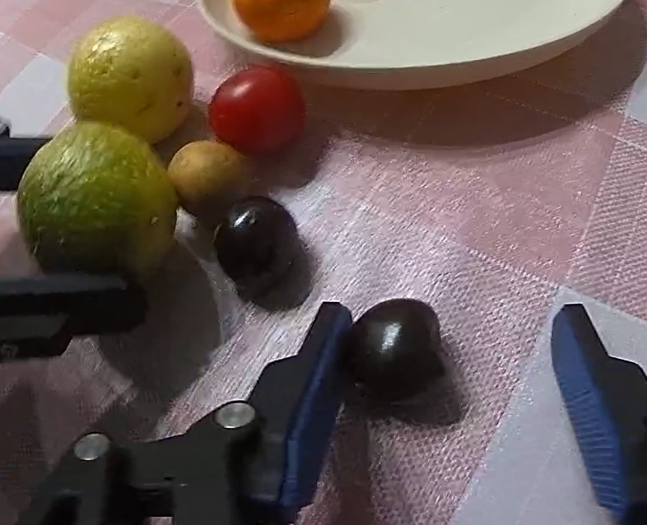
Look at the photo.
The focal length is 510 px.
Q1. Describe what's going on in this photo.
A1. Black gripper fingers with blue pads are open around a dark, shiny round item on a checked cloth. Several other small round items of different colours sit close together nearby, and part of a plate shows at the top.

Q2. the depth at the brown fruit at 209,177 (m)? Leave out the unit.
A2. 0.143

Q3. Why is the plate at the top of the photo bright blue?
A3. The plate isn't blue; it is a pale cream or off-white colour.

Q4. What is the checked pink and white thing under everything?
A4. It is a cloth, which looks like a tablecloth.

